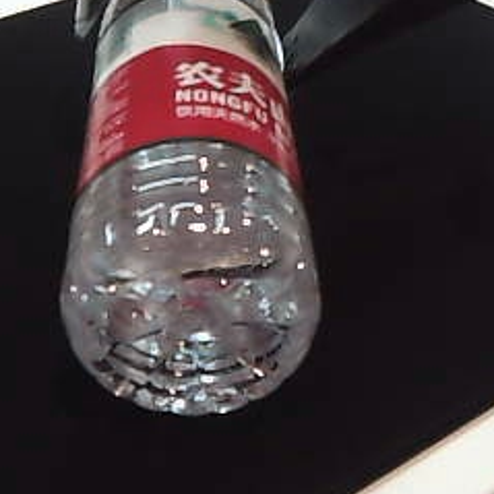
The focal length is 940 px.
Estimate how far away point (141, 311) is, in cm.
22.2
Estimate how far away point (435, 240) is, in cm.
30.0
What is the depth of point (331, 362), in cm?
26.0
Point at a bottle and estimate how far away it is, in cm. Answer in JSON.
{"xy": [191, 278], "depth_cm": 21.8}
